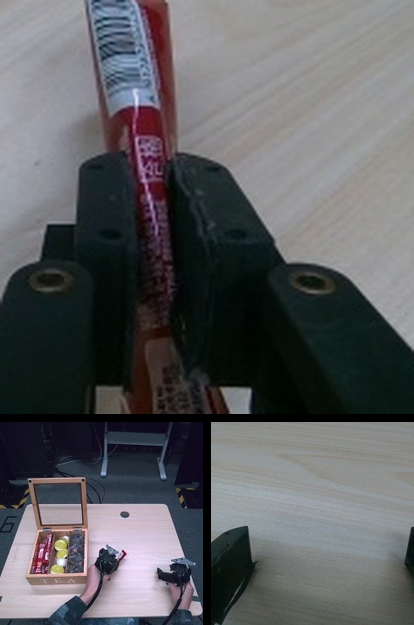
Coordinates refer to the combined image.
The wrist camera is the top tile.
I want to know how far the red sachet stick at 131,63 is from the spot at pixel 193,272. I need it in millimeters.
50 millimeters
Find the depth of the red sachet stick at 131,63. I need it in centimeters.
11.2 centimeters
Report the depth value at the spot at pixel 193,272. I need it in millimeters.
86 millimeters
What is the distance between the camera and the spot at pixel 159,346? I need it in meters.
0.091 meters
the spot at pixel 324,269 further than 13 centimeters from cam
no
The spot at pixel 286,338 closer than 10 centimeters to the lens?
yes
